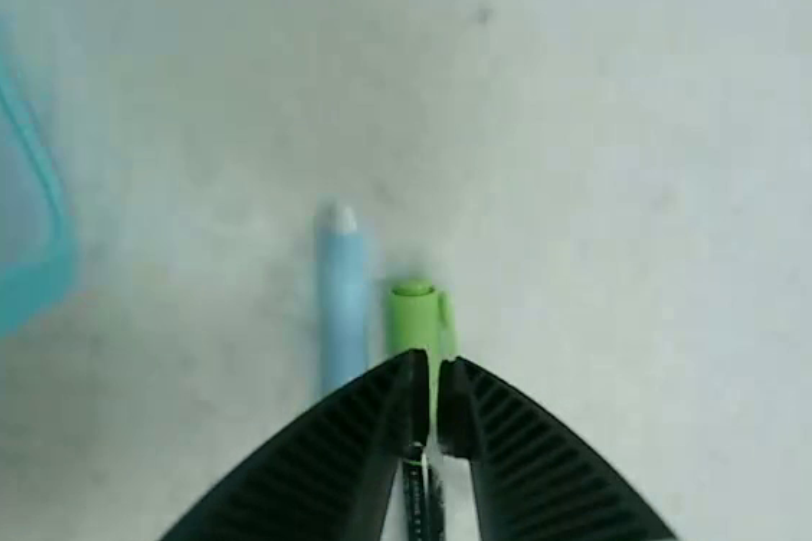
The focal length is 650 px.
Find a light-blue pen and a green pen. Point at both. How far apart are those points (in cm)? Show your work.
Light-blue pen: pixel (341, 307), depth ~ 15.4 cm
Green pen: pixel (413, 311), depth ~ 15.1 cm
Gap in the image plane ~ 1.7 cm
Depth gap = 15.4 - 15.1 = 0.3 cm
Total distance = sqrt(gap in the image plane**2 + depth gap**2) = sqrt(1.7**2 + 0.3**2) = 1.7 cm
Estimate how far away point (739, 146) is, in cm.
15.6
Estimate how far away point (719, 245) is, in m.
0.161
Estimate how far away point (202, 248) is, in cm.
15.0
